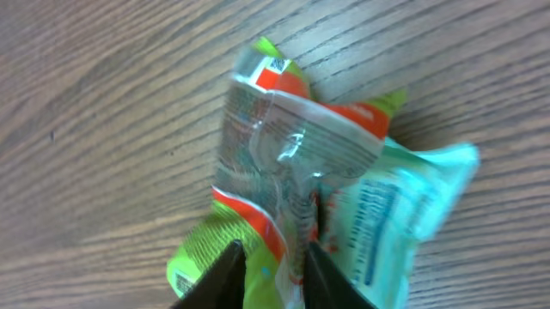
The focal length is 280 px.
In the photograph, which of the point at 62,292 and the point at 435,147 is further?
the point at 62,292

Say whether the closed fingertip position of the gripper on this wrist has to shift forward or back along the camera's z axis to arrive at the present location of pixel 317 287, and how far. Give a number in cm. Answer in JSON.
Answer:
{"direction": "back", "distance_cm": 2.8}

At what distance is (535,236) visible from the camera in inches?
5.95

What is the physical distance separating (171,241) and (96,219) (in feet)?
0.22

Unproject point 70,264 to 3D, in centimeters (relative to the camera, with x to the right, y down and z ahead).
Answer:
(-17.1, 9.5, 23.4)

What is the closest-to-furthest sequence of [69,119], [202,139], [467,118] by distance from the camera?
[467,118]
[202,139]
[69,119]

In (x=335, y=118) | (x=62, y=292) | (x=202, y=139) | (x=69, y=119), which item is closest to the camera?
(x=335, y=118)

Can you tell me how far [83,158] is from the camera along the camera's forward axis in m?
0.21

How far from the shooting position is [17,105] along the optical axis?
216 mm

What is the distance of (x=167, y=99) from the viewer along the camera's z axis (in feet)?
0.61

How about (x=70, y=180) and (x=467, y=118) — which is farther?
(x=70, y=180)

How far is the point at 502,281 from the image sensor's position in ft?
0.52

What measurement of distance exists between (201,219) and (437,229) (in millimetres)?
151

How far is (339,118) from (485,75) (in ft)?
0.29

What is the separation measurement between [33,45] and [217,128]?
15.5 centimetres

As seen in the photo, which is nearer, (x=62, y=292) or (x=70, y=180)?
(x=70, y=180)

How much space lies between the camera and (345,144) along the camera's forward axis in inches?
4.92

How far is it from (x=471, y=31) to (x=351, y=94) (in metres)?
0.07

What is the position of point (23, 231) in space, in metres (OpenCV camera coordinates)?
(-0.216, 0.068, 0.240)

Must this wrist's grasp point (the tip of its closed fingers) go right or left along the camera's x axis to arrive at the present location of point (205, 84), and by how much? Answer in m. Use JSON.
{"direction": "left", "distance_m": 0.042}

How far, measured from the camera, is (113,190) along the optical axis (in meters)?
0.21

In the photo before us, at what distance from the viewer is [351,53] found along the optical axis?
0.16 meters

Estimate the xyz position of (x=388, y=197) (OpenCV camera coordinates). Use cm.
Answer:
(6.3, 2.4, 15.0)

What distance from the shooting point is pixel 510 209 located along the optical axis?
0.497 feet

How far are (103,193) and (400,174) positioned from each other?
20.8 cm

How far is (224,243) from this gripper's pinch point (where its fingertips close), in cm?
5.8

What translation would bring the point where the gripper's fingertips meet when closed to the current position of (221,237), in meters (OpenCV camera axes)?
(-0.027, 0.010, 0.053)
